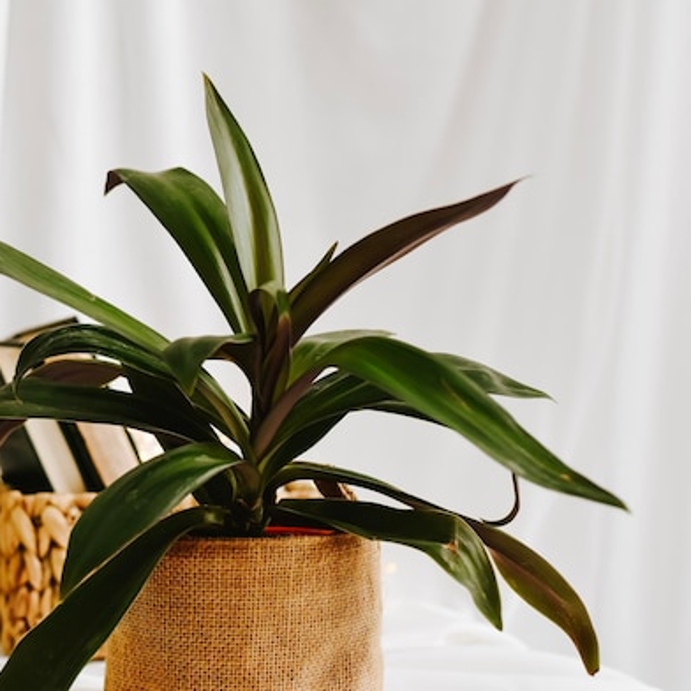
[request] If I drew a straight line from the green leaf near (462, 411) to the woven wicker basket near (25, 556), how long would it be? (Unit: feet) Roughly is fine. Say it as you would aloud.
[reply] Two feet.
